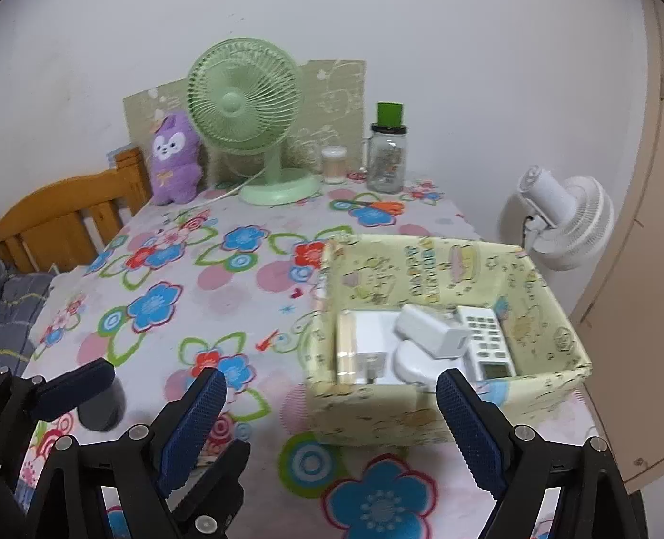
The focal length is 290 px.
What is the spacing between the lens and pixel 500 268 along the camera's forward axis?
26.1cm

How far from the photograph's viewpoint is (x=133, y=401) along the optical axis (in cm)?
22.1

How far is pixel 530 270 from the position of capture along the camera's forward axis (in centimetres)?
22.5

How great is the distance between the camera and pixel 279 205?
54.7 cm

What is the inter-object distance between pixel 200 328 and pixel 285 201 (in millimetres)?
321

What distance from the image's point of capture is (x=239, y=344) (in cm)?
28.5

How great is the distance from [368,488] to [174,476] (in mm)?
170

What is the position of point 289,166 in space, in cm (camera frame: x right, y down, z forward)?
(-10.2, -25.2, 67.9)

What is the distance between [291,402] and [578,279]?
4.243ft

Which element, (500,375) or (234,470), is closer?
(234,470)

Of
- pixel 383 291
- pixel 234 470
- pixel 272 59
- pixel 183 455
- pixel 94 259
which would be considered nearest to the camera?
pixel 183 455

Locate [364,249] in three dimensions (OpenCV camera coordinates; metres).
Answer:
(0.029, -0.017, 0.259)

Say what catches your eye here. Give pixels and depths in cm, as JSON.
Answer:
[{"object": "white remote", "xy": [482, 342], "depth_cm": 24.2}, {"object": "yellow-green patterned box", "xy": [380, 414], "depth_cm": 14.3}, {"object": "white fan", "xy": [566, 214], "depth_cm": 55.0}]

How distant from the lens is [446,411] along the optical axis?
0.095m

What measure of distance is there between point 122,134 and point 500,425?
0.875m

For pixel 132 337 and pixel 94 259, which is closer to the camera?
pixel 132 337

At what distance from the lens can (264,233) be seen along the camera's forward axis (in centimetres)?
46.2

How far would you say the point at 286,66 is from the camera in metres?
0.367
